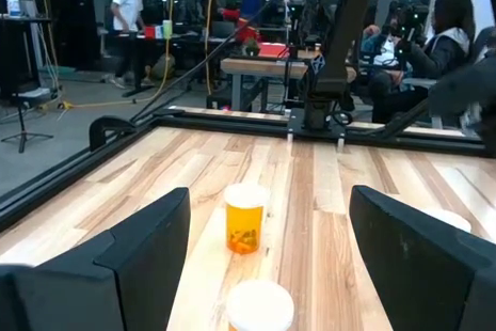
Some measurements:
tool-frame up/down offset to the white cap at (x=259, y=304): 12.5 cm down
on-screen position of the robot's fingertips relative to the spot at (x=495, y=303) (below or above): above
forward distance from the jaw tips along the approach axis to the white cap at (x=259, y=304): 8.3 cm
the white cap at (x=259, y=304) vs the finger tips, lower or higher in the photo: lower
